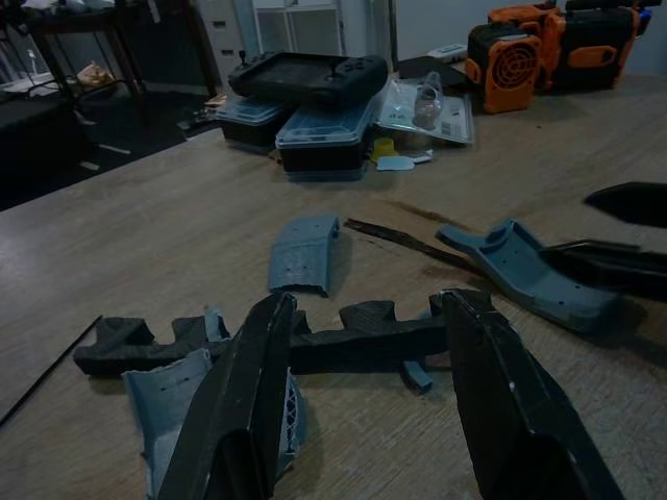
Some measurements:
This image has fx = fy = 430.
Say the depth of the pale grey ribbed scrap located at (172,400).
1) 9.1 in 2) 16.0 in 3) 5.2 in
1
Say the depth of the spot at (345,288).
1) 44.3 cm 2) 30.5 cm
2
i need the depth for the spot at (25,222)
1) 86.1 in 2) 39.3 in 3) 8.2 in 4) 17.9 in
4
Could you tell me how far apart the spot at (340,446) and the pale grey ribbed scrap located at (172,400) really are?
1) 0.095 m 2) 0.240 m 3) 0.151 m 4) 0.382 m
1
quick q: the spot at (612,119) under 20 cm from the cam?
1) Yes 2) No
2
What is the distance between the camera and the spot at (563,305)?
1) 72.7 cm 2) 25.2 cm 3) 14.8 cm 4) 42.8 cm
2
